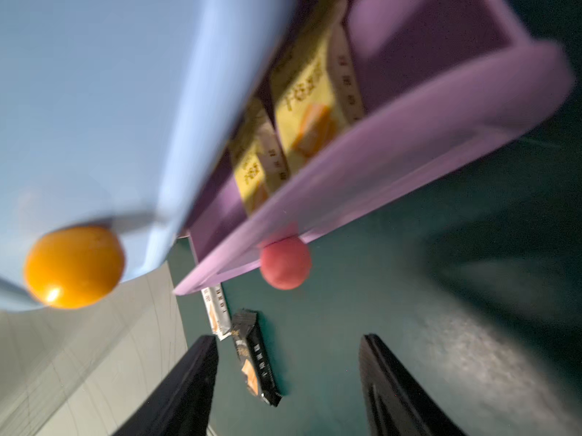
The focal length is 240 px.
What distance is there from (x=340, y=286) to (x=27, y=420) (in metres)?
0.67

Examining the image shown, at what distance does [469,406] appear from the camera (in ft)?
0.36

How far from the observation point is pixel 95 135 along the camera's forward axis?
1.75 inches

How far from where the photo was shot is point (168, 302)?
59.1 cm

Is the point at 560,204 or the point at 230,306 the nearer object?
the point at 560,204

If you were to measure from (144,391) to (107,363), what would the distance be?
10.0 centimetres

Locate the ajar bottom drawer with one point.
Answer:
(397, 150)

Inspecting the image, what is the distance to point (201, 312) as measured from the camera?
15.52 inches

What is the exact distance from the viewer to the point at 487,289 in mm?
96

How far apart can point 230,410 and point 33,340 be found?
1.417 ft

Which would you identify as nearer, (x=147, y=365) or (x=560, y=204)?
(x=560, y=204)

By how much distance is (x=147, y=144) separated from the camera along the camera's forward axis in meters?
0.05

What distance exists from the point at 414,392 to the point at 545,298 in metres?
0.06

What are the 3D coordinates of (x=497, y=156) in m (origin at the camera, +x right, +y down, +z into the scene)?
(0.071, -0.020, 0.088)

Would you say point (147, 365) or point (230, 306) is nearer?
point (230, 306)

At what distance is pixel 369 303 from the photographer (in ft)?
0.45

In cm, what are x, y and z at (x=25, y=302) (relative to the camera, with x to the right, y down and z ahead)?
(-11.2, 3.3, 9.8)

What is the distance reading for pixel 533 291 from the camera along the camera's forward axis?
8.7 cm
